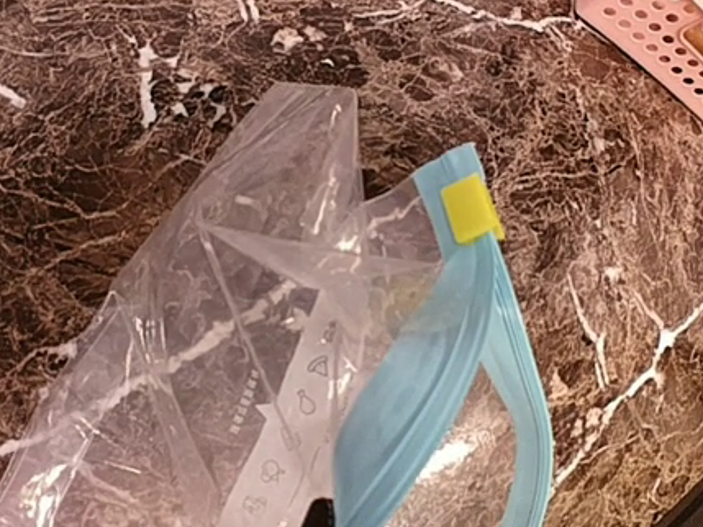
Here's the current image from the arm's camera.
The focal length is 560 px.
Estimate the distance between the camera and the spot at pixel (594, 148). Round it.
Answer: Roughly 32 cm.
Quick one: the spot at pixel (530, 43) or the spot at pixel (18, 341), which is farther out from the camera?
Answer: The spot at pixel (530, 43).
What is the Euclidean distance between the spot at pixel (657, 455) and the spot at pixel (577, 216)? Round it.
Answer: Roughly 16 cm.
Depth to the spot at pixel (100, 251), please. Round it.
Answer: Roughly 20 cm.
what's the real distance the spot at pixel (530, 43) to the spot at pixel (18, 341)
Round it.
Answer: Roughly 31 cm.
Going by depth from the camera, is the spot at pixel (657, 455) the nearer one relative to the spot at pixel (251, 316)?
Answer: No.
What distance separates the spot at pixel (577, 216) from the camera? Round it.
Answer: Roughly 30 cm.
